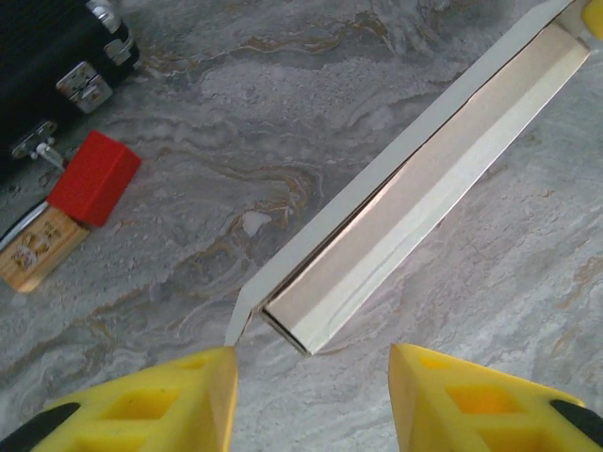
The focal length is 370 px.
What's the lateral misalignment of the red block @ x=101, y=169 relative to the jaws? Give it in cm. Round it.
15 centimetres left
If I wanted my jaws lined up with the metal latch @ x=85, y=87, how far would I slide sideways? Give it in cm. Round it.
16 centimetres left
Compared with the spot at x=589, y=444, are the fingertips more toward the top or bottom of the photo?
top
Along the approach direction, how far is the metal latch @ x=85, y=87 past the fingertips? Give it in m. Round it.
approximately 0.21 metres
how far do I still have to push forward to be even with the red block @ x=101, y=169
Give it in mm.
approximately 177 millimetres
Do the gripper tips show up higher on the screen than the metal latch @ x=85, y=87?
no
